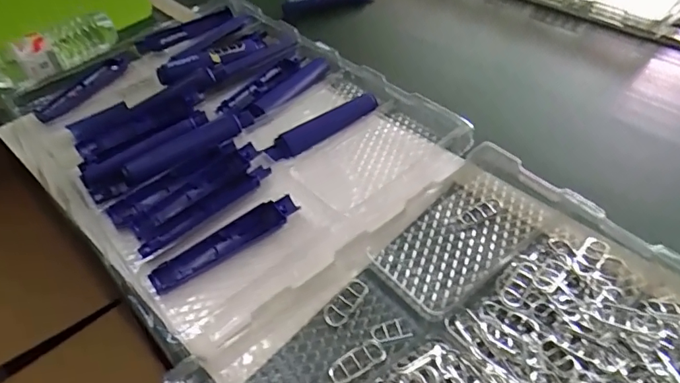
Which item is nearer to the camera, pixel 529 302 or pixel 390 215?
pixel 529 302

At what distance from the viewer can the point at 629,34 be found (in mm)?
813

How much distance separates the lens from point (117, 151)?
1.998 feet

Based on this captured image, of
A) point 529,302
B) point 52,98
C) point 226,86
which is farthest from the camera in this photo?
point 52,98

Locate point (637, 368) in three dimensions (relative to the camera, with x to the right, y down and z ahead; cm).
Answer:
(24.0, 14.3, 39.1)

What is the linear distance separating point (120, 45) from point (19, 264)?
0.392 m

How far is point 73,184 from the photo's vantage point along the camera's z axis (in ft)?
1.882

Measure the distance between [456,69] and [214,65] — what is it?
551 millimetres

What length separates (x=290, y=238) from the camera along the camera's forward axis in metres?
0.519

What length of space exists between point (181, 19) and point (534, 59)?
0.676 meters

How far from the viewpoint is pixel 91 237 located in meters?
0.530

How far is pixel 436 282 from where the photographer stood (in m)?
0.483

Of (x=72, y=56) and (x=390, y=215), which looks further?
(x=72, y=56)

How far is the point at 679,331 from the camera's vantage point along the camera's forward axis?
41.8cm

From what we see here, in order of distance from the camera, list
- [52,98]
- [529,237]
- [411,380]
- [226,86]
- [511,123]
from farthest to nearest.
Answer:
[511,123]
[52,98]
[226,86]
[529,237]
[411,380]

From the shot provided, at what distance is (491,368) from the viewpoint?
394mm

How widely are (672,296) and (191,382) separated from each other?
0.445 meters

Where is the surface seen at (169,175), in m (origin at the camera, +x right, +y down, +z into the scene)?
(-0.209, -0.020, 0.593)

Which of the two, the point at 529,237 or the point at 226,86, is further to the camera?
the point at 226,86

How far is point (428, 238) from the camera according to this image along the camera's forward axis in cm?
51.3

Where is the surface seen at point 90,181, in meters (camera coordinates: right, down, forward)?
(-0.298, -0.012, 0.580)

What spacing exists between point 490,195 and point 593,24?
0.502 metres
